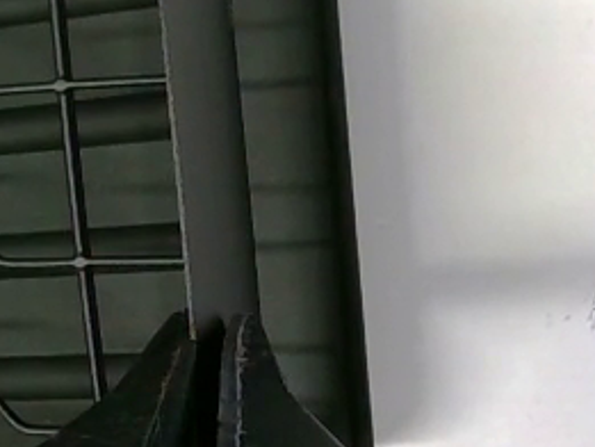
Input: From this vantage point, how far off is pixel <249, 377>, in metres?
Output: 0.111 m
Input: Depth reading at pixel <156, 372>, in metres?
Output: 0.112 m
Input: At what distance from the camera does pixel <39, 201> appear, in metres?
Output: 0.205 m
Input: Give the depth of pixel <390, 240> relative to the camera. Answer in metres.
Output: 0.229 m
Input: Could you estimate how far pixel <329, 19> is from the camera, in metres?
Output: 0.200 m
